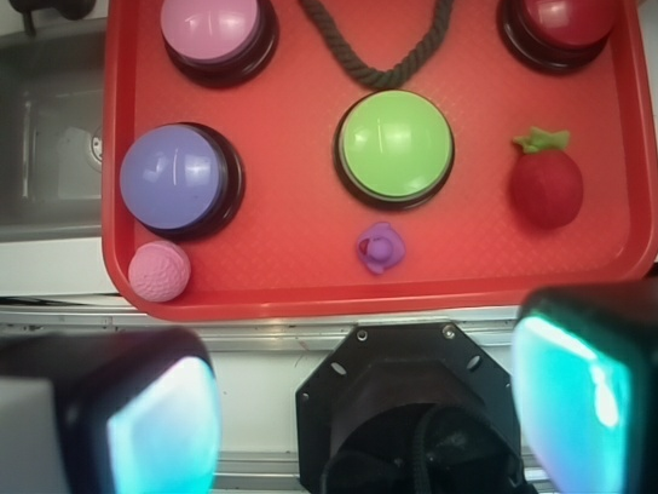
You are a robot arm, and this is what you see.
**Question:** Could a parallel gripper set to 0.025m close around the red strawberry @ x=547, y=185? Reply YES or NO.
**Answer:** NO

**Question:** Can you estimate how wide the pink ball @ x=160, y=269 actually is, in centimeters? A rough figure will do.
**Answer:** For the pink ball @ x=160, y=269, the width is 4cm.

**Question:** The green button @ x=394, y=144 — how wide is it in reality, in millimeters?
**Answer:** The green button @ x=394, y=144 is approximately 76mm in width.

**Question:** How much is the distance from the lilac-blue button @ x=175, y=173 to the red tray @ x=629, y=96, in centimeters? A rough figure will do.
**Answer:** Taking depth into account, the lilac-blue button @ x=175, y=173 and the red tray @ x=629, y=96 are 34cm apart.

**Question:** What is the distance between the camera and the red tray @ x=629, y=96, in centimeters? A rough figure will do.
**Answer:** From the lens, the red tray @ x=629, y=96 is about 30cm away.

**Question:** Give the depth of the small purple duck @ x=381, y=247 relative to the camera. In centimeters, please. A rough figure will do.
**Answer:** In this image, the depth of the small purple duck @ x=381, y=247 is roughly 29cm.

